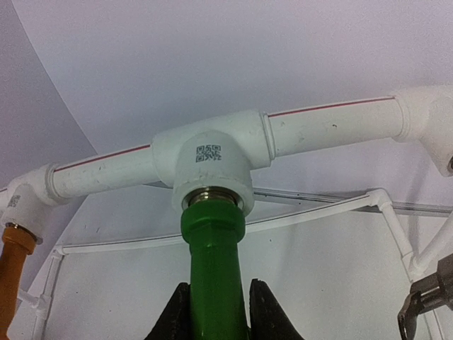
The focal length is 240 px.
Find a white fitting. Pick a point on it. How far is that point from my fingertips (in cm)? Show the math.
Where the fingertips would meet: pixel (226, 292), depth ≈ 9.4 cm
White fitting: pixel (211, 159), depth ≈ 11.2 cm
Ahead = object depth − fingertip depth = 11.2 − 9.4 = 1.8 cm
Right of the fingertips ≈ -0.7 cm
Down from the fingertips ≈ -5.6 cm
Straight-line distance = √(ahead² + right² + down²) = √(1.8² + (-0.7)² + (-5.6)²) = 5.9 cm
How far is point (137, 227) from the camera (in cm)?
62.2
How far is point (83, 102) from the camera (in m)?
0.642
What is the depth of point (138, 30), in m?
0.410
